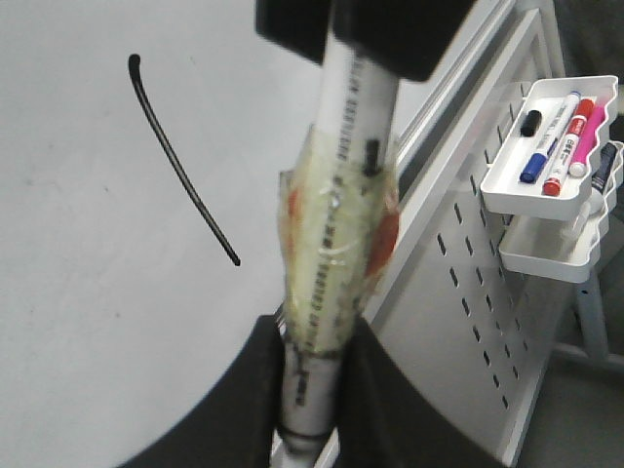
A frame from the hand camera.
The camera's distance to the surface at <83, 375> comes out to 184 millimeters.
Depth-wise, of the surface at <436, 213> and the surface at <328, 228>, the nearer is the surface at <328, 228>.
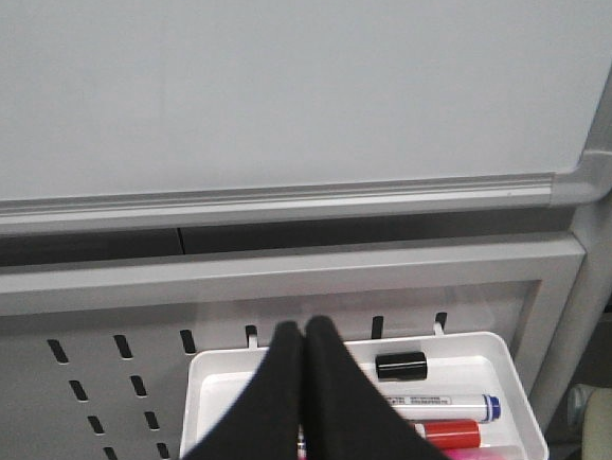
The camera's distance to the surface at <122, 191> comes out to 253 millimeters.
Depth-wise, of the surface at <49, 12> and the surface at <160, 127>, the nearer is the surface at <49, 12>.
